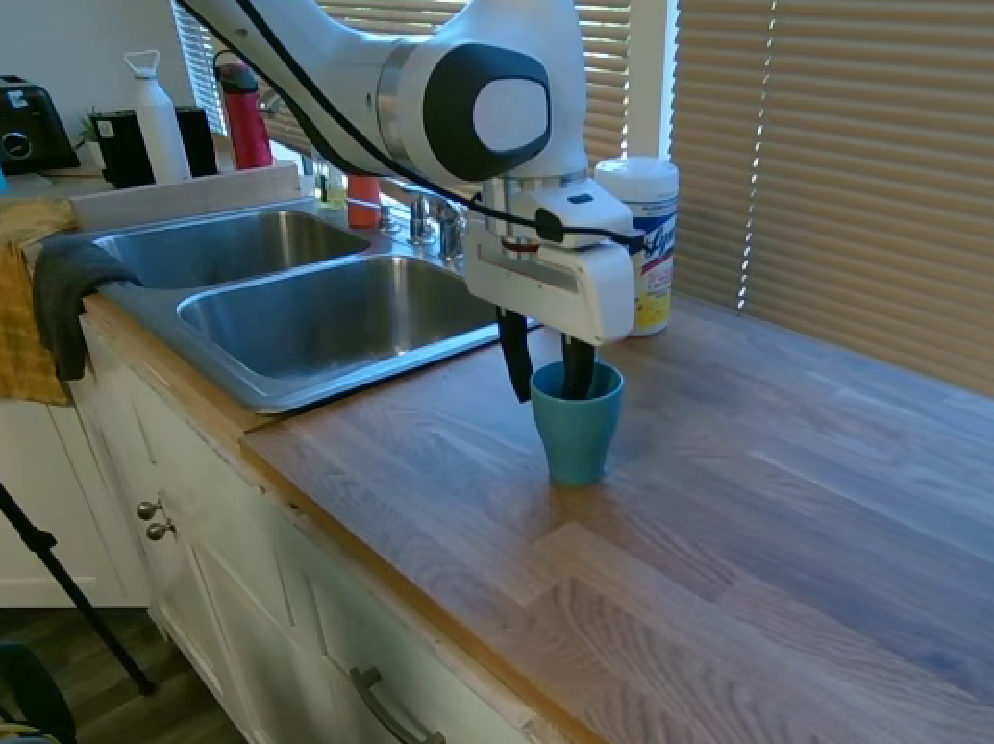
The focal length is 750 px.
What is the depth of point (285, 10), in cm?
48.5
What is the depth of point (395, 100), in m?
0.484
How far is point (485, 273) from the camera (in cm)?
68.6
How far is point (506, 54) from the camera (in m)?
0.487
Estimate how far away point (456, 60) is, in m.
0.467
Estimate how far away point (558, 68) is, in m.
0.537
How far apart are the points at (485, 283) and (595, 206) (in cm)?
15.8
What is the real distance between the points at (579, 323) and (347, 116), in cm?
22.2
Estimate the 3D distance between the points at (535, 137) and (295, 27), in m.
0.170
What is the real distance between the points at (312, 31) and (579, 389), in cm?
32.7
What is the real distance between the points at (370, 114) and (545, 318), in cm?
20.8
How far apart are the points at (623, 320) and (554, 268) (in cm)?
7.3
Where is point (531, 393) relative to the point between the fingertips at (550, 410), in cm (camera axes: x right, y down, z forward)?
-2.0, -1.8, 2.7
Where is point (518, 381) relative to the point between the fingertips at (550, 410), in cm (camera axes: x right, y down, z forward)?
-3.2, -2.8, 1.0
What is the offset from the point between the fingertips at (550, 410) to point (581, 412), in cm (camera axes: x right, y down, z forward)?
2.9, 0.4, -4.1
